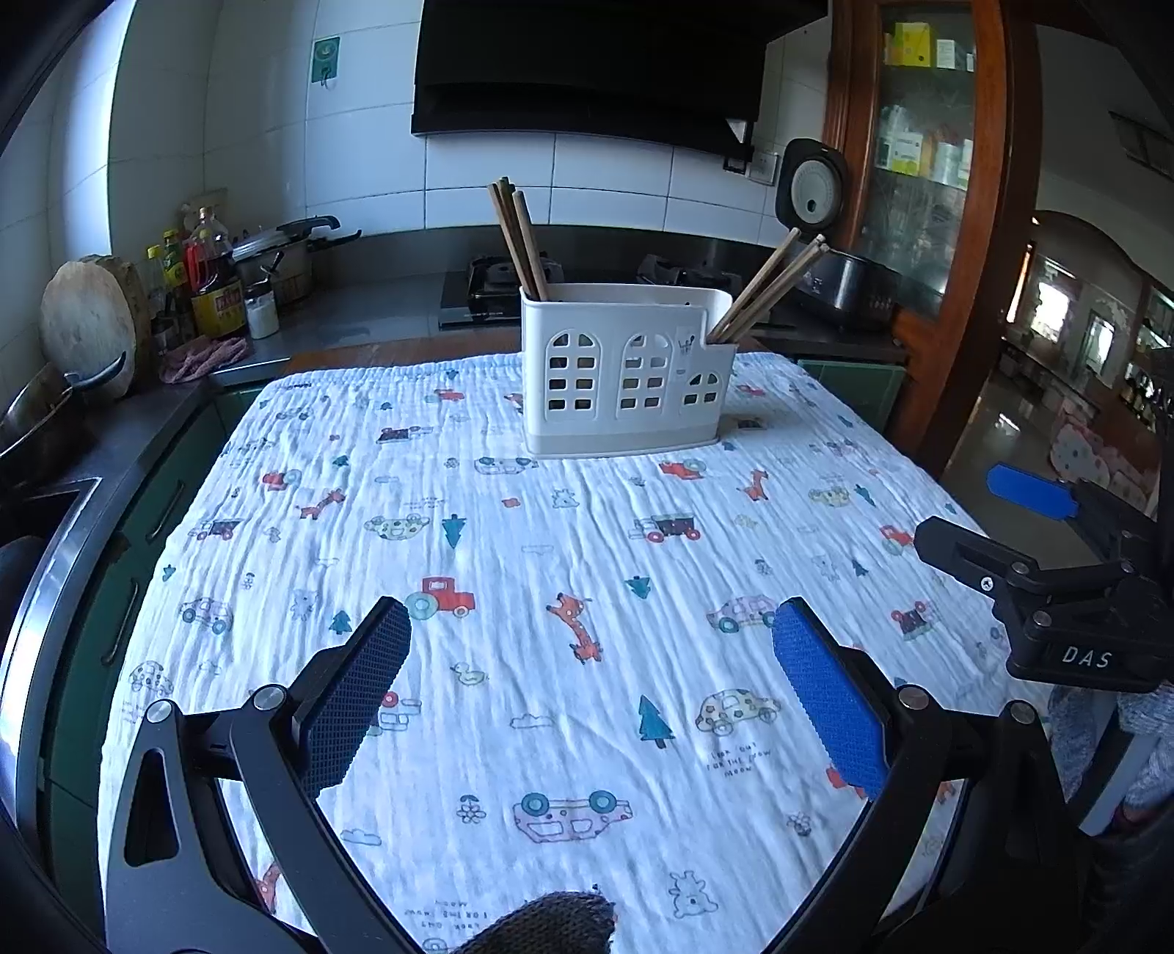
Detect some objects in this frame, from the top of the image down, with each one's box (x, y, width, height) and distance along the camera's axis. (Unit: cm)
1. wooden chopstick: [723, 235, 106, 108]; 28.6 cm
2. white plastic utensil holder: [522, 283, 215, 174]; 36.3 cm
3. white printed cloth: [99, 354, 944, 600]; 23.0 cm

